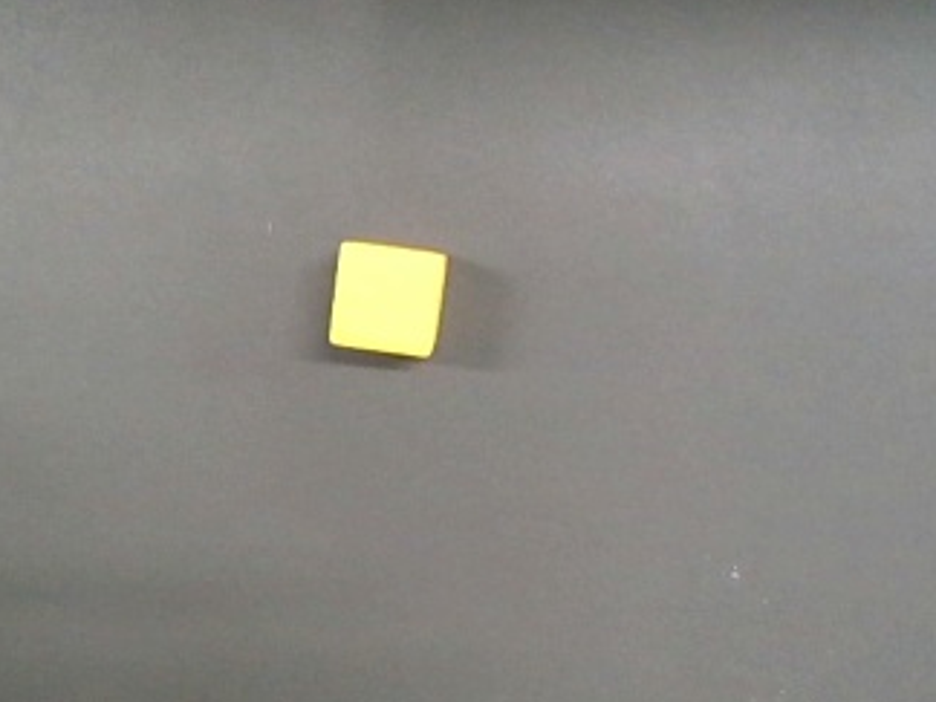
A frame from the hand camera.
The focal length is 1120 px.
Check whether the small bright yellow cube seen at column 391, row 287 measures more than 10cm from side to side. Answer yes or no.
No

